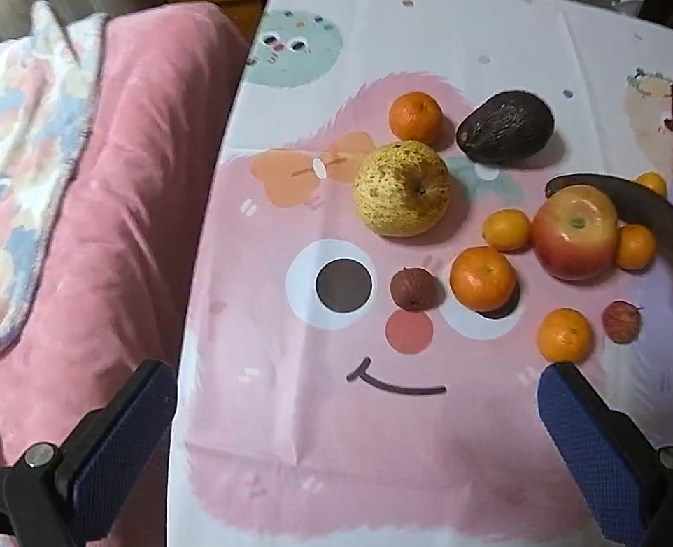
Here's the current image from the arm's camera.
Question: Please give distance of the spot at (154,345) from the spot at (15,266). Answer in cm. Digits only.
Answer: 23.3

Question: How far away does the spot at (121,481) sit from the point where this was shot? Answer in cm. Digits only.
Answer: 8.3

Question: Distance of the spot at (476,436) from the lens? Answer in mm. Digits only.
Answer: 275

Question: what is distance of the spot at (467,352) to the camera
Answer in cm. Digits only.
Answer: 29.3

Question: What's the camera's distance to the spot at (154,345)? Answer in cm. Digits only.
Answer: 54.3

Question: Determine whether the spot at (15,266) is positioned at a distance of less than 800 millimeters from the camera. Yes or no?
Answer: yes

